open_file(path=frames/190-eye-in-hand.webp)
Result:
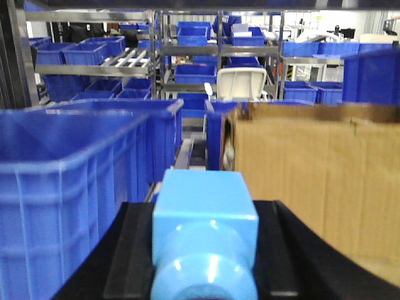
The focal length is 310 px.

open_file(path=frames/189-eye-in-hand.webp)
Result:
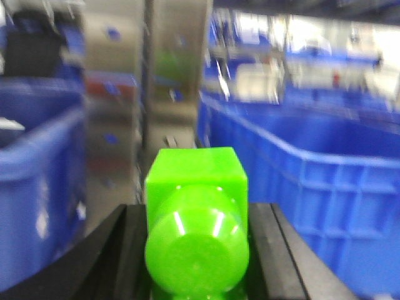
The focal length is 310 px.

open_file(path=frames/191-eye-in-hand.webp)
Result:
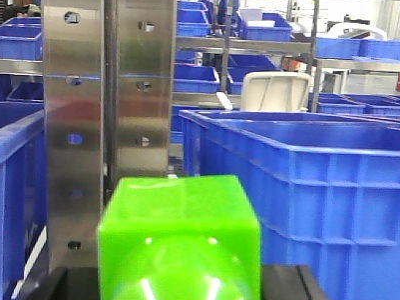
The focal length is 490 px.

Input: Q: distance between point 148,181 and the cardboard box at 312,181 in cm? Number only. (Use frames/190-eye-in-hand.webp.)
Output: 41.9
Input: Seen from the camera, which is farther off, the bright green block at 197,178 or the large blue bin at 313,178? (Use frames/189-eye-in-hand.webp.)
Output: large blue bin
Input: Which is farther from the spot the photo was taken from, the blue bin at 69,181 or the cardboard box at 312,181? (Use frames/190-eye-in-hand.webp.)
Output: cardboard box
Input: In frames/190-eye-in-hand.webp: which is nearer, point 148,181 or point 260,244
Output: point 260,244
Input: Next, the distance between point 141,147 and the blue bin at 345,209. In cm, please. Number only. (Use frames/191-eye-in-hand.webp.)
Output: 17.9
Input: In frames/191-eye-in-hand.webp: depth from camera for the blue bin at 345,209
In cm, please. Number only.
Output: 42.3
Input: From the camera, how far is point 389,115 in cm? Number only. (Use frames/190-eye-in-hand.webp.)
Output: 61.7
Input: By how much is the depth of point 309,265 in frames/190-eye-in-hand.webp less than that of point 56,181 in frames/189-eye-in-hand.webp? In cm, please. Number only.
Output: 21.8
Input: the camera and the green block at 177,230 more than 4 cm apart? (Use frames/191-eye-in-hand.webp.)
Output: Yep
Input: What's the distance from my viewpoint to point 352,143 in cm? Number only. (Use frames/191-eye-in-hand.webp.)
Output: 87.9
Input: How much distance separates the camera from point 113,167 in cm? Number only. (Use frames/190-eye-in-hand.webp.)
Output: 41.7
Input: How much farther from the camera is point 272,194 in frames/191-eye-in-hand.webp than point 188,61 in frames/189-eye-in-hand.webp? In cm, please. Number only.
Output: 18.6
